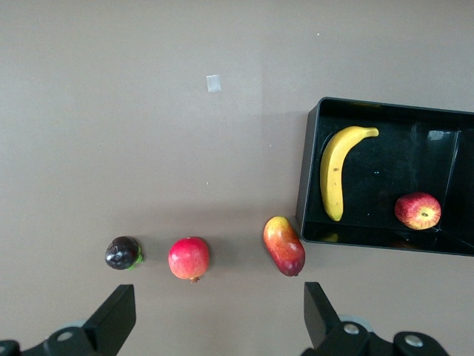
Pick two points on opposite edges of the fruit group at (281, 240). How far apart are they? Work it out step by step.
Real span ≈ 11.2 cm
Endpoints: (270, 219), (298, 272)
Span in the image = √((298 - 270)² + (272 - 219)²) = 60 px
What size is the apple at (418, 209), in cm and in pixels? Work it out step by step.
Real span ≈ 7.0 cm
Endpoints: (418, 192), (418, 229)
Span in the image = 229 - 192 = 37 px
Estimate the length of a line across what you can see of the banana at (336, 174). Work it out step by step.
Real span ≈ 15.7 cm
Endpoints: (323, 203), (358, 126)
Span in the image = √((358 - 323)² + (203 - 126)²) = 85 px
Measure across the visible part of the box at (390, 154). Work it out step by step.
Real span ≈ 24.2 cm
Endpoints: (383, 247), (395, 104)
Span in the image = √((395 - 383)² + (247 - 104)²) = 144 px
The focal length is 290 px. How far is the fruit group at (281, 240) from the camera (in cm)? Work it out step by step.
Distance = focal length × real span / span in the image = 290 × 11.2 / 60 = 54.1 cm
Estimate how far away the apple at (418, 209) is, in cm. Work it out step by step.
Distance = focal length × real span / span in the image = 290 × 7.0 / 37 = 54.9 cm
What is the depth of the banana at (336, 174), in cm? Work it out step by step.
Distance = focal length × real span / span in the image = 290 × 15.7 / 85 = 53.6 cm
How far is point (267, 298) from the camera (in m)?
0.60
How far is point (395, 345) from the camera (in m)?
0.10
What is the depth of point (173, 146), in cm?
55.7
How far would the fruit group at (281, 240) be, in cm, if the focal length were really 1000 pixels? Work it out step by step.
Distance = focal length × real span / span in the image = 1000 × 11.2 / 60 = 186.7 cm
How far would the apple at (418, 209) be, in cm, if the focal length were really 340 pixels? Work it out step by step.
Distance = focal length × real span / span in the image = 340 × 7.0 / 37 = 64.3 cm
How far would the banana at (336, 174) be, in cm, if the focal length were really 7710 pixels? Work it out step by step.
Distance = focal length × real span / span in the image = 7710 × 15.7 / 85 = 1424.1 cm
